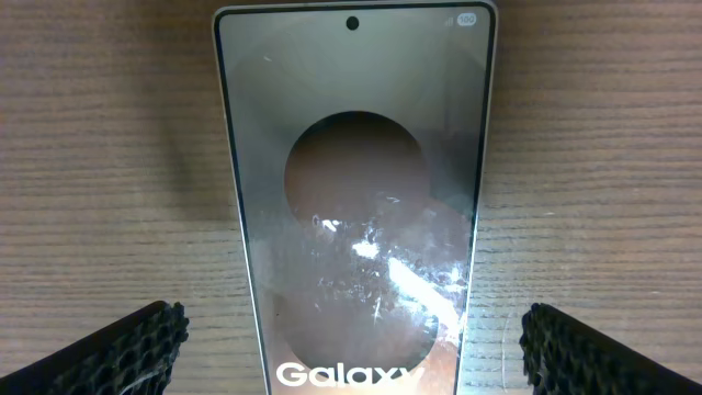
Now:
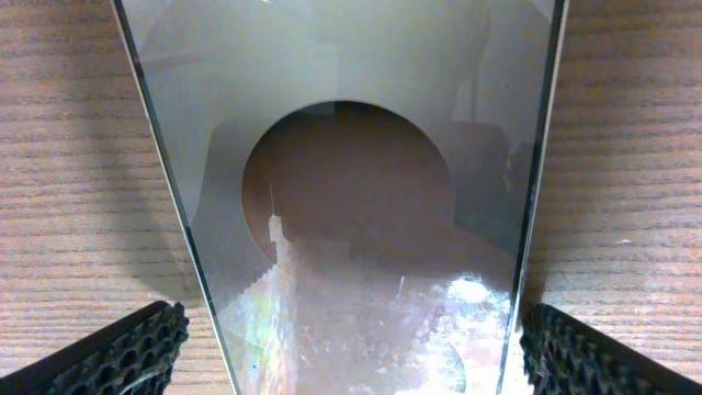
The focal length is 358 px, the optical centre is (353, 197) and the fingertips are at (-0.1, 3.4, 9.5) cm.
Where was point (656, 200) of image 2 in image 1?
[567, 184]
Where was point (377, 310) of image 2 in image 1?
[375, 263]
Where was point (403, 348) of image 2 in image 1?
[392, 294]
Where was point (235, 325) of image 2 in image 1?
[267, 278]
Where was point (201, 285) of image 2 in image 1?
[243, 248]
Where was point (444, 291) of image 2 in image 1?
[422, 245]
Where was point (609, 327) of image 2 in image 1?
[544, 281]
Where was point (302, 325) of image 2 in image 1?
[318, 277]
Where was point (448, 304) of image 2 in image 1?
[424, 257]
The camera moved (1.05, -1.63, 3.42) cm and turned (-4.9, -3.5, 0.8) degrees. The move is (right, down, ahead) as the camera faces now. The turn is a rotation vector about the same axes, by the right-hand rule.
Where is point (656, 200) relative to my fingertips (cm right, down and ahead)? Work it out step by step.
Match in image 1: (567, 184)
Lens distortion: small
With the camera's turn undone = (567, 184) rotated by (4.9, 3.5, -0.8) degrees = (599, 149)
Disparity in x = 599 - 656 = -57 px
Pixels from centre = 599 - 353 = 246 px
Depth = (focal length * move right - pixels from centre * move ahead) / disparity = (358 * 1.05 - 246 * 3.42) / (-57) = (375.9 - 841.32) / (-57) = -465.42 / (-57) = 8.2 cm
Right of the camera = (x - centre x) * depth / focal length = (656 - 353) * 8.2 / 358 = 6.9 cm
Down from the camera = (y - centre y) * depth / focal length = (200 - 197) * 8.2 / 358 = 0.1 cm
From the fingertips = (right, down, depth) - fingertips = (6.9, 0.1, 8.2) - (-0.1, 3.4, 9.5) = (7.0, -3.3, -1.3) cm
Is that point where the fingertips would close? no
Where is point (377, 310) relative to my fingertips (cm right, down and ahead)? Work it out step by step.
Match in image 1: (375, 263)
Lens distortion: small
With the camera's turn undone = (375, 263) rotated by (4.9, 3.5, -0.8) degrees = (397, 232)
Disparity in y = 232 - 310 = -78 px
Pixels from centre = 232 - 197 = 35 px
Depth = (focal length * move down - pixels from centre * move ahead) / disparity = (358 * (-1.63) - 35 * 3.42) / (-78) = (-583.54 - 119.7) / (-78) = -703.24 / (-78) = 9.0 cm
Right of the camera = (x - centre x) * depth / focal length = (377 - 353) * 9.0 / 358 = 0.6 cm
Down from the camera = (y - centre y) * depth / focal length = (310 - 197) * 9.0 / 358 = 2.8 cm
From the fingertips = (right, down, depth) - fingertips = (0.6, 2.8, 9.0) - (-0.1, 3.4, 9.5) = (0.7, -0.6, -0.5) cm
Is that point where the fingertips would close? yes
